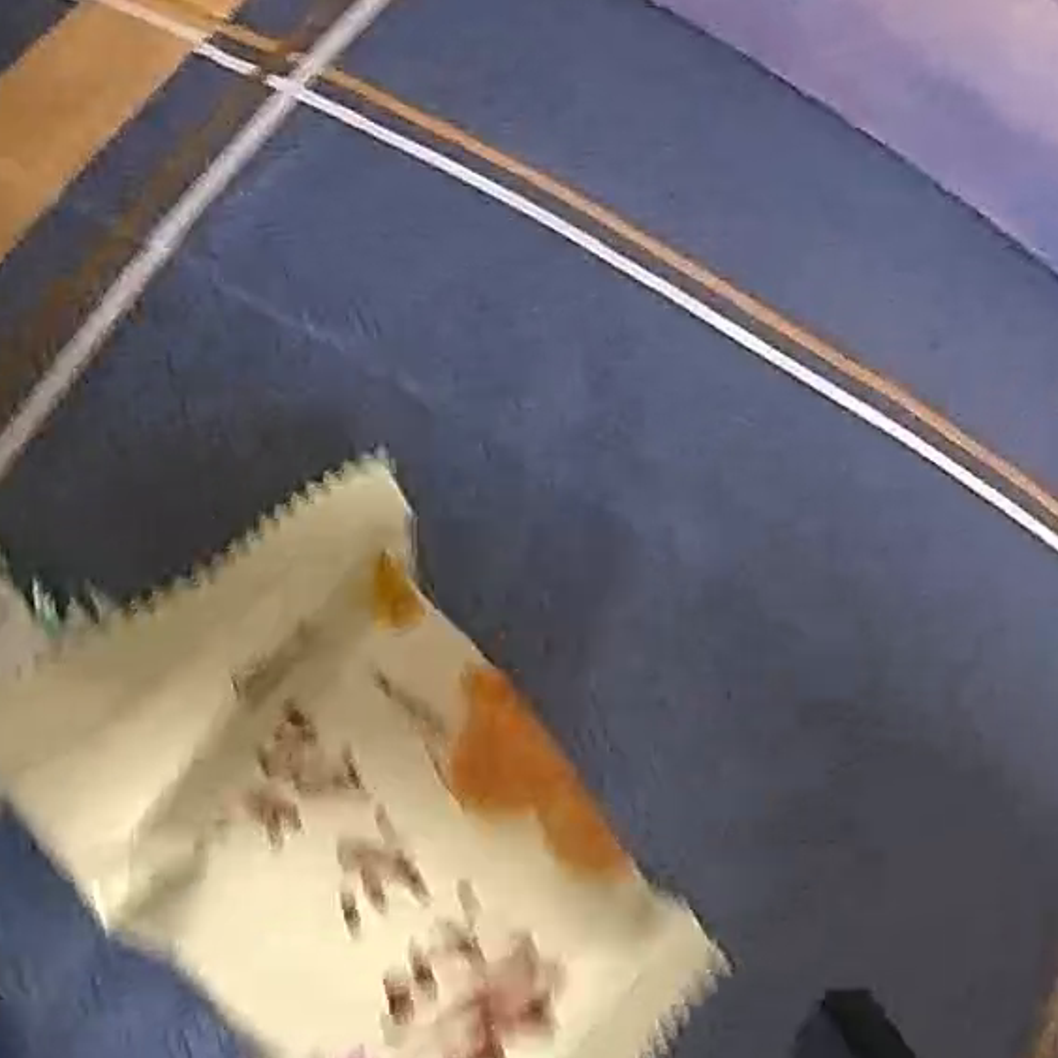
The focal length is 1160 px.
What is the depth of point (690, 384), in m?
0.184
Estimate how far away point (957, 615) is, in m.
0.184
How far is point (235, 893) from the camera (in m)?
0.127
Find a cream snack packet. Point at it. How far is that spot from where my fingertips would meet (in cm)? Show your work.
Where the fingertips would meet: at (396, 997), depth ≈ 13.1 cm
Cream snack packet: at (273, 767), depth ≈ 13.2 cm
Ahead = object depth - fingertip depth = 13.2 - 13.1 = 0.1 cm
Right of the fingertips ≈ -1.4 cm
Down from the fingertips ≈ -2.7 cm
Distance = √(ahead² + right² + down²) = √(0.1² + (-1.4)² + (-2.7)²) = 3.0 cm
